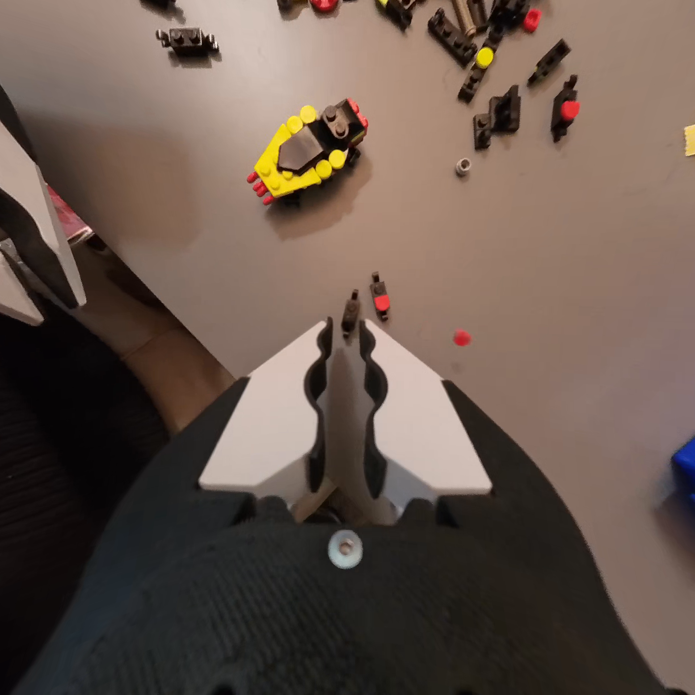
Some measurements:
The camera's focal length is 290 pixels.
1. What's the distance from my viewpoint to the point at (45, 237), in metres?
0.119m.
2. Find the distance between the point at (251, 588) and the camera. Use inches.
1.8in.
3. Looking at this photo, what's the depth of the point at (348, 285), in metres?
0.171m.
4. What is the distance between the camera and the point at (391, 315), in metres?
0.173m.
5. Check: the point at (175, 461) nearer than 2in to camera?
No.
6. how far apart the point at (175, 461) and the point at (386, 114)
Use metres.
0.190m.
